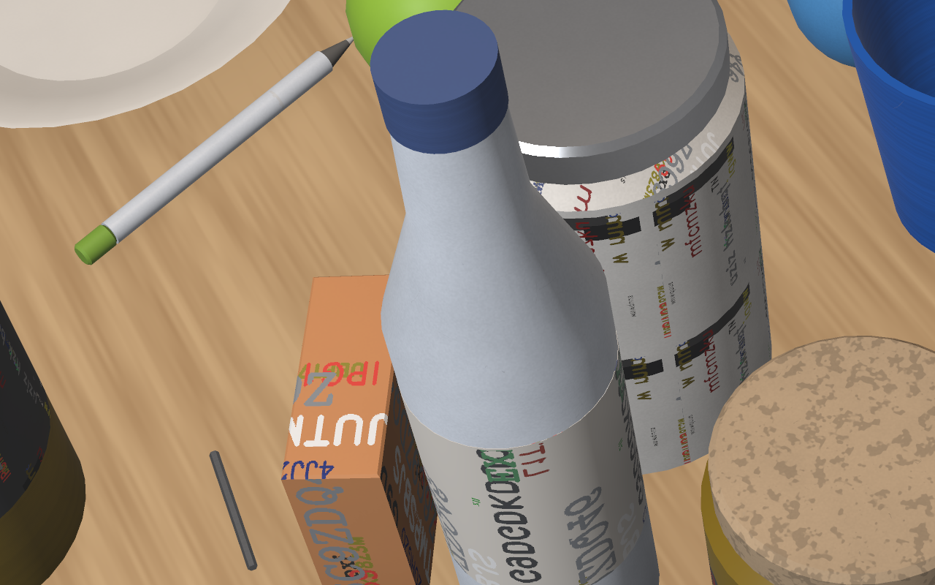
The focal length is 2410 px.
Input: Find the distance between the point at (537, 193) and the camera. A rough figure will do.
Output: roughly 603 mm
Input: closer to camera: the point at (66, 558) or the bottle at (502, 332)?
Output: the bottle at (502, 332)
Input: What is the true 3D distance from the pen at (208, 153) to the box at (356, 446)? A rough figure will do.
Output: roughly 208 mm
